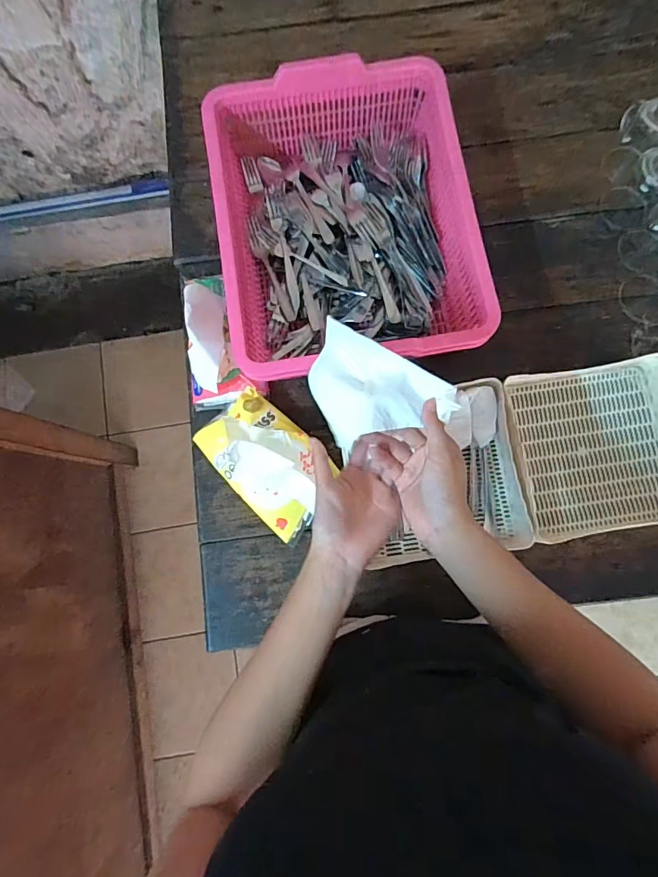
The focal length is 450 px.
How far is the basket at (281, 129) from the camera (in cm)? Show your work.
Opposite edges: (354, 55), (408, 358)
Physical size ≈ 41.1 cm
Size in pixels = √((408 - 354)² + (358 - 55)²) = 308 px
Distance from the camera = focal length · physical size / size in pixels = 450 · 41.1 / 308 = 60.0 cm
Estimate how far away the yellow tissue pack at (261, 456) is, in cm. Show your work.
Opposite edges: (213, 420), (309, 525)
Physical size ≈ 18.7 cm
Size in pixels = √((309 - 213)² + (525 - 420)²) = 142 px
Distance from the camera = focal length · physical size / size in pixels = 450 · 18.7 / 142 = 59.3 cm
